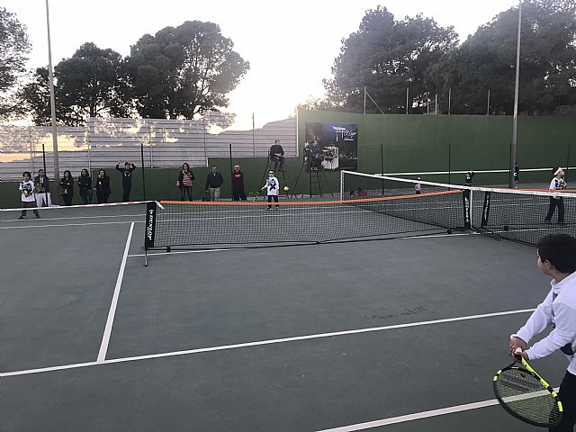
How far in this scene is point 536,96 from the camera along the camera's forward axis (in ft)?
117

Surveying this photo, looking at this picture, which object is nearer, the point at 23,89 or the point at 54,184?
the point at 54,184

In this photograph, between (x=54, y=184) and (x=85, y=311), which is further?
(x=54, y=184)

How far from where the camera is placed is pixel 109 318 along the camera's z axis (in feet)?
21.9

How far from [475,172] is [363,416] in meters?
27.4

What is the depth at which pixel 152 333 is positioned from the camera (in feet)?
20.0

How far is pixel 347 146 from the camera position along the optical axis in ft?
88.4

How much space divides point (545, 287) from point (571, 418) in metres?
5.41

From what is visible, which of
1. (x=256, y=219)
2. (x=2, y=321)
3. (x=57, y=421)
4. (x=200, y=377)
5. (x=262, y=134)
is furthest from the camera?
(x=262, y=134)

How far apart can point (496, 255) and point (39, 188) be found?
52.5 ft

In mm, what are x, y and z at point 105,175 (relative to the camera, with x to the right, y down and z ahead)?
(-8185, -1839, 21609)

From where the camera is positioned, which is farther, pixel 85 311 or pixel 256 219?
pixel 256 219

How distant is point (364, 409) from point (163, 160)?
2152 cm

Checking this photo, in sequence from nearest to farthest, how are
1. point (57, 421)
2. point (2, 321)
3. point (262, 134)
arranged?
point (57, 421), point (2, 321), point (262, 134)

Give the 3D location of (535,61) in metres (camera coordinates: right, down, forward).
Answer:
(18.63, -11.60, 36.16)

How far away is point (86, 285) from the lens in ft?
27.5

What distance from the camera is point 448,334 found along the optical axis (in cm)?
591

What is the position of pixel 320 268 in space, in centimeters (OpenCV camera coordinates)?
(64, 102, 931)

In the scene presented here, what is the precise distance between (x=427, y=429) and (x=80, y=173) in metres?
22.3

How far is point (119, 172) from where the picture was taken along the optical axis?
23.0 m

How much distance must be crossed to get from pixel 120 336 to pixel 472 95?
131ft

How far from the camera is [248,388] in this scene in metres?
4.61

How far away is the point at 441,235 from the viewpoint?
12.8 meters
